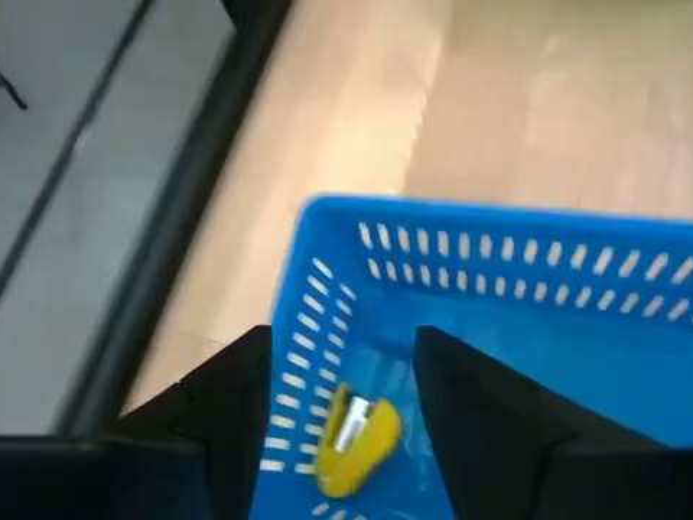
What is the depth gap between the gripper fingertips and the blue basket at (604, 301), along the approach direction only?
About 5.3 cm

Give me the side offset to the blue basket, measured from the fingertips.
Right 9.7 cm

